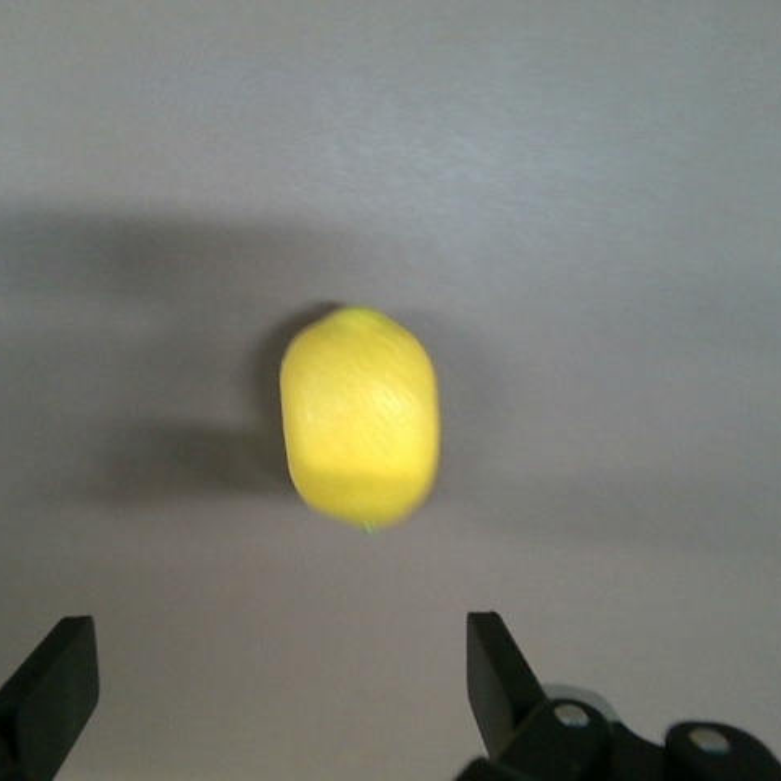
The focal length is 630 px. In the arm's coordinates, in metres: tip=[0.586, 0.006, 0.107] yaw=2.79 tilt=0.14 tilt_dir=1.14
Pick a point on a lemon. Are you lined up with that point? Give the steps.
Lemon: pixel (360, 417)
Spot straight below the gripper: (299, 468)
Offset right in the picture ≈ 0.022 m
Offset up in the picture ≈ 0.039 m
Picture right, in the arm's axes = (cos(yaw), sin(yaw)) = (cos(2.79), sin(2.79)) = (-0.939, 0.344)
Picture up, in the arm's axes = (-sin(yaw), cos(yaw)) = (-0.344, -0.939)
Move = offset right × picture right + offset up × picture up = 0.022 × (-0.939, 0.344) + 0.039 × (-0.344, -0.939) = (-0.034, -0.029) m
Goal = tip + move = (0.586, 0.006) + (-0.034, -0.029) = (0.552, -0.023) m
Length of the move = √((-0.034)² + (-0.029)²) = 0.045 m
Lined up (within 0.02 m)? 0.045 ≥ 0.02, so no
